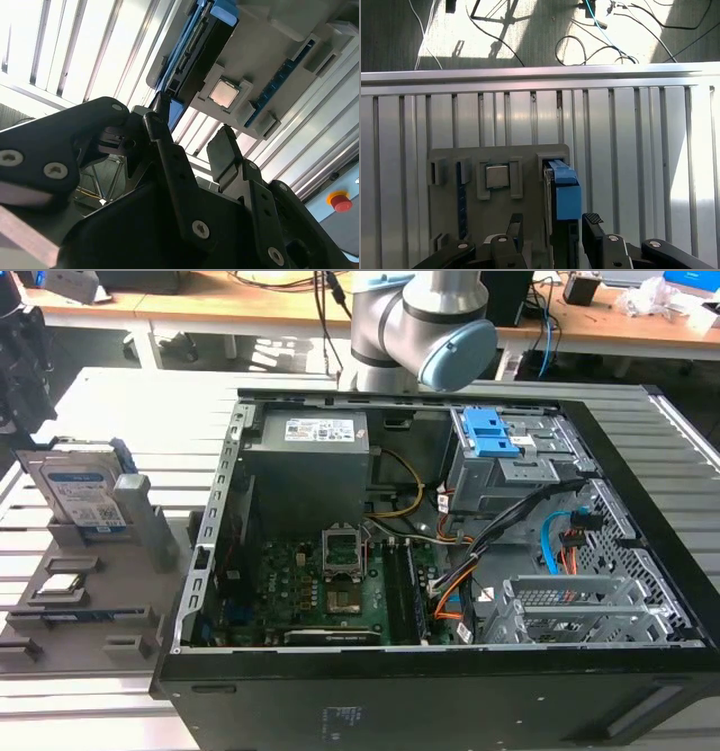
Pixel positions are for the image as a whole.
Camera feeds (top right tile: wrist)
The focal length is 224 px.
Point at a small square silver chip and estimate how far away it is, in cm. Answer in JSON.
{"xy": [496, 175], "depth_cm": 31.8}
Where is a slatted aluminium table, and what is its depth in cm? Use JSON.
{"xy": [630, 168], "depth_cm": 34.1}
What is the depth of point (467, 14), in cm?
118.6
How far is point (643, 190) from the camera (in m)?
0.341
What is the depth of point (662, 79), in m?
0.343
